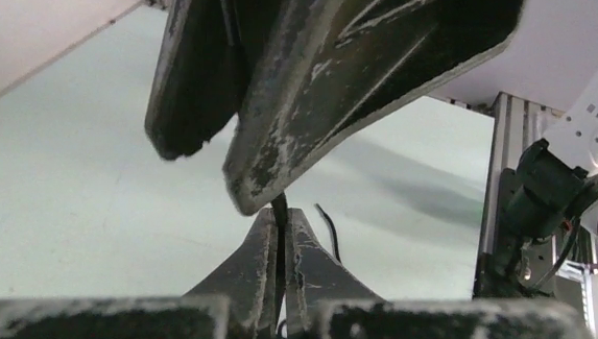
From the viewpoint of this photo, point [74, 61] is 28.8 in away.
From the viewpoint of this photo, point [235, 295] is 3.0 in away.
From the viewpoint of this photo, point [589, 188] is 19.0 in away.
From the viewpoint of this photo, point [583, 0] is 26.6 in away.
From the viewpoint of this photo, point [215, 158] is 24.4 in away.
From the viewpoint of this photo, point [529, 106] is 31.8 in away.
